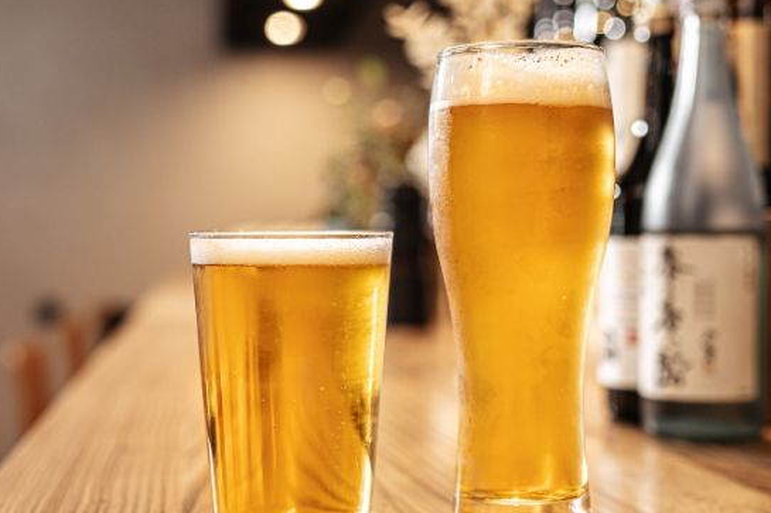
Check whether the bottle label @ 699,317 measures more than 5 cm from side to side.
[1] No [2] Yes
2
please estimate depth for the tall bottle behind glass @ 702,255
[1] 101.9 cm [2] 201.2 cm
1
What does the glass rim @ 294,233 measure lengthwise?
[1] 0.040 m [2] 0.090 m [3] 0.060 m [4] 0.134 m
2
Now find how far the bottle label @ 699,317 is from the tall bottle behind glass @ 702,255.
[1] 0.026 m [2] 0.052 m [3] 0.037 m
3
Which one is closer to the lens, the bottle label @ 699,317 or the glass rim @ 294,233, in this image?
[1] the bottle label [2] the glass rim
2
